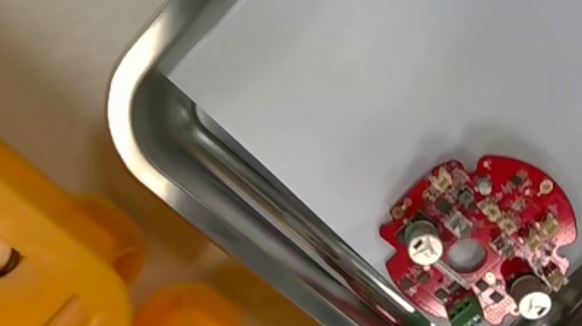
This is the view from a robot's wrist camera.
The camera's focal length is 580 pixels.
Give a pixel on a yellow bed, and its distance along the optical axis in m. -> This image doesn't seem to have a yellow bed in it.
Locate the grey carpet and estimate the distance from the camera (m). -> I can't see the grey carpet here.
